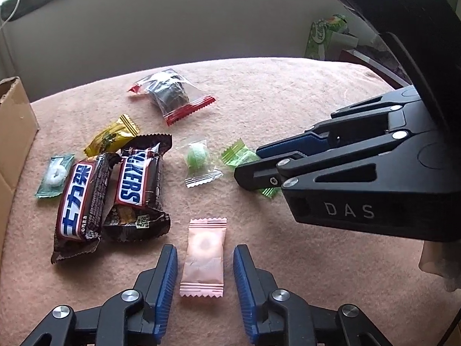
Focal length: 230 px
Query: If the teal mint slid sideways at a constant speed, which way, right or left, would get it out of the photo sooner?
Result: left
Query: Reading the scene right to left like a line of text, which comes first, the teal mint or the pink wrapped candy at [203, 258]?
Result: the pink wrapped candy
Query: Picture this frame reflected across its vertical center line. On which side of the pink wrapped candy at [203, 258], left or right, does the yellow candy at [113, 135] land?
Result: right
